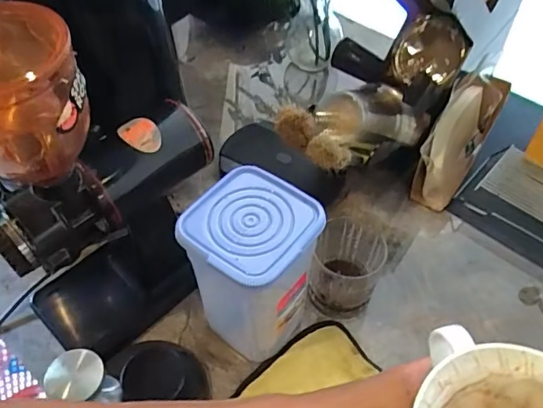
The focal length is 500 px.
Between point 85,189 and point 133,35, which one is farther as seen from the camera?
point 133,35

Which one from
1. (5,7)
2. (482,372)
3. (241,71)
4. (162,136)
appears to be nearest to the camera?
(482,372)

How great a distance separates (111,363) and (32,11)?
0.355 meters

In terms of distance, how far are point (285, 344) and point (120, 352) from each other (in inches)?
7.15

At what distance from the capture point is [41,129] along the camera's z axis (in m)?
0.345

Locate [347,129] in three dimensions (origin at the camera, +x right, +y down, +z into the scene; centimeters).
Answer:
(8.9, -8.8, 59.5)

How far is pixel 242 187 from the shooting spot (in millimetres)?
457

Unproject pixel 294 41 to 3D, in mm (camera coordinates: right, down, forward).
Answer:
(42, -292, 907)

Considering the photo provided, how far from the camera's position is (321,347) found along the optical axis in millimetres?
561

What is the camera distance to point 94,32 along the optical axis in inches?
21.21

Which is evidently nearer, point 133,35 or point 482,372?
point 482,372

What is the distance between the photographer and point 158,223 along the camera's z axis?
65.1cm

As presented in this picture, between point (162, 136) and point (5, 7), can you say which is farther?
point (162, 136)

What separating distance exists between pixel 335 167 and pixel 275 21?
58.4 centimetres

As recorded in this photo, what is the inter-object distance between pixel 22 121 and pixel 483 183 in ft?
1.765

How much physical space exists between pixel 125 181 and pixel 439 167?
16.48 inches

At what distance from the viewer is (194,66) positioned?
2.931 ft

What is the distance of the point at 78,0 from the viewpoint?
18.56 inches

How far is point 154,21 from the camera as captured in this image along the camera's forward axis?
0.924 m

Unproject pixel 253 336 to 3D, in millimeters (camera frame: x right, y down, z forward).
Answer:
(-19, 139, 526)

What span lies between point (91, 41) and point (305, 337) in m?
0.403

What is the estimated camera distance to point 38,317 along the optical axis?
570 millimetres

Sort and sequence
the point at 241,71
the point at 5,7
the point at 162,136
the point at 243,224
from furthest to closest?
1. the point at 241,71
2. the point at 162,136
3. the point at 243,224
4. the point at 5,7
